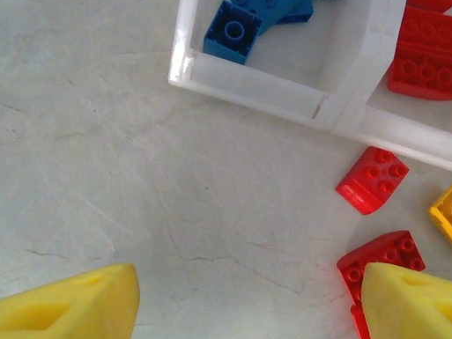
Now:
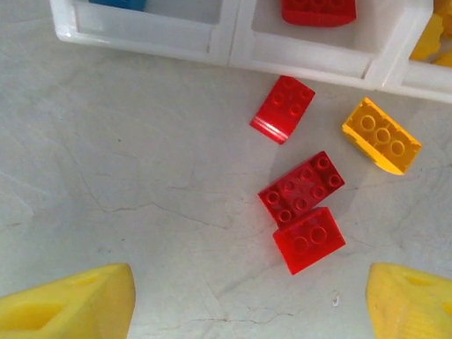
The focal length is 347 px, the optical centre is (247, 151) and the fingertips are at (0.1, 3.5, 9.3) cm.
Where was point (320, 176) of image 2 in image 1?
[403, 259]
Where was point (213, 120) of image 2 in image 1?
[300, 180]
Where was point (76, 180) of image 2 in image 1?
[159, 223]
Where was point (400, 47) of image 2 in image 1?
out of view
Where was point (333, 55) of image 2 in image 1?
[438, 138]
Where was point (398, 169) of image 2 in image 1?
out of view
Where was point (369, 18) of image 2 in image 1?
out of view
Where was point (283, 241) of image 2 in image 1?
[358, 320]
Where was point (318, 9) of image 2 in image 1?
[425, 82]
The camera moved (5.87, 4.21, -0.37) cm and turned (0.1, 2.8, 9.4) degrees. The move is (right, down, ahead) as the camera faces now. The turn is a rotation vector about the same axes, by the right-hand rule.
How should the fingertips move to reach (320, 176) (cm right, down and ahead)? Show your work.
Match in image 1: (403, 259)
Lens distortion: small
With the camera's turn undone = (403, 259) rotated by (-0.1, -2.8, -9.4) degrees = (398, 232)
Disparity in x = 398 - 320 = 78 px
Pixels from centre = 398 - 247 = 151 px
Depth = (focal length × move right - pixels from centre × move ahead) / disparity = (347 × 5.87 - 151 × (-0.37)) / 78 = (2036.89 - (-55.87)) / 78 = 2092.76 / 78 = 26.8 cm
Right of the camera = (x - centre x) × depth / focal length = (320 - 247) × 26.8 / 347 = 5.6 cm
Down from the camera = (y - centre y) × depth / focal length = (176 - 151) × 26.8 / 347 = 1.9 cm
Offset = (right, down, depth) - fingertips = (5.6, 1.9, 26.8) - (0.1, 3.5, 9.3) = (5.5, -1.6, 17.5) cm
If I closed now, would that point be between the fingertips? no
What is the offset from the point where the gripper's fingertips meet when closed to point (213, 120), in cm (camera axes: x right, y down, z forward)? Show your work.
Match in image 1: (300, 180)
Lens distortion: small
With the camera's turn undone = (300, 180) rotated by (-0.1, -2.8, -9.4) degrees = (287, 173)
Disparity in x = 287 - 213 = 74 px
Pixels from centre = 287 - 247 = 40 px
Depth = (focal length × move right - pixels from centre × move ahead) / disparity = (347 × 5.87 - 40 × (-0.37)) / 74 = (2036.89 - (-14.8)) / 74 = 2051.69 / 74 = 27.7 cm
Right of the camera = (x - centre x) × depth / focal length = (213 - 247) × 27.7 / 347 = -2.7 cm
Down from the camera = (y - centre y) × depth / focal length = (120 - 151) × 27.7 / 347 = -2.5 cm
Offset = (right, down, depth) - fingertips = (-2.7, -2.5, 27.7) - (0.1, 3.5, 9.3) = (-2.8, -6.0, 18.4) cm
If I closed now, would that point be between the fingertips? no
